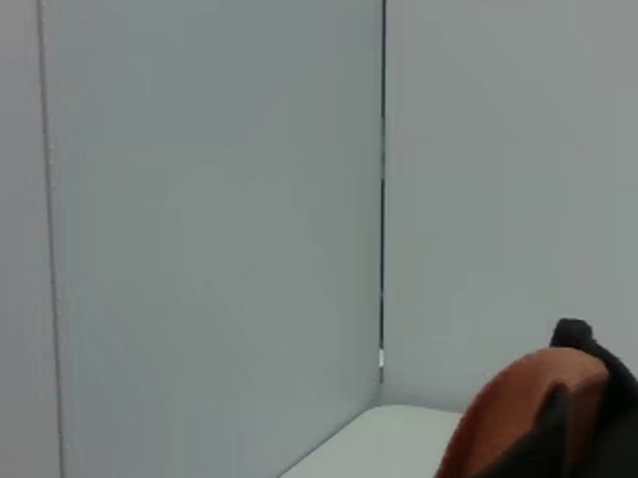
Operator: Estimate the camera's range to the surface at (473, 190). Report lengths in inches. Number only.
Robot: 34.4
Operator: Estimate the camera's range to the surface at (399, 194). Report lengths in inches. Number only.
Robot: 35.3
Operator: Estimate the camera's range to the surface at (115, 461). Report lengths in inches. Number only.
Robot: 23.7
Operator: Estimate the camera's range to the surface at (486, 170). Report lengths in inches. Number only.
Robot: 34.2
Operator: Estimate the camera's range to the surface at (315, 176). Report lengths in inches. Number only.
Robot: 31.3
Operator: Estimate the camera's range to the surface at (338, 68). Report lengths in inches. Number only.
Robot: 32.1
